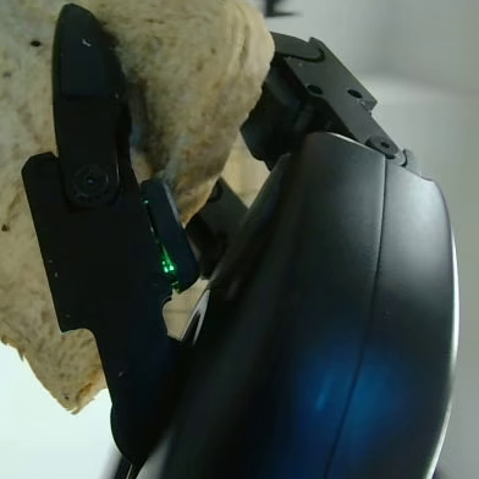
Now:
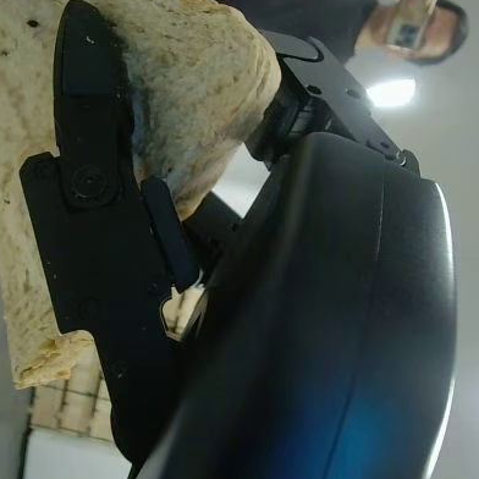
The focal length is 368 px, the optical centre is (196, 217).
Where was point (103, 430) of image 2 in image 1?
hidden
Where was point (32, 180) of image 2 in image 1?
on the gripper
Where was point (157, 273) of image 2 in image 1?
on the gripper
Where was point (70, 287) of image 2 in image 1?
on the gripper
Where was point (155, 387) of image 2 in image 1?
on the gripper
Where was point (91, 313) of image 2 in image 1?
on the gripper
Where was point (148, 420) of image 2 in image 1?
on the gripper
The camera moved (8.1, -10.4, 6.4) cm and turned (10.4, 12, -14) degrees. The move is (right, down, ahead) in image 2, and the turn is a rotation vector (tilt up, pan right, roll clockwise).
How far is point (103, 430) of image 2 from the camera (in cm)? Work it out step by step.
Match in image 1: hidden, so can't triangulate
Depth by eye ≈ 375.1 cm
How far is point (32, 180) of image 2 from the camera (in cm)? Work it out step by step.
Match in image 1: it moves with the camera, so can't triangulate
Depth by eye ≈ 7.7 cm
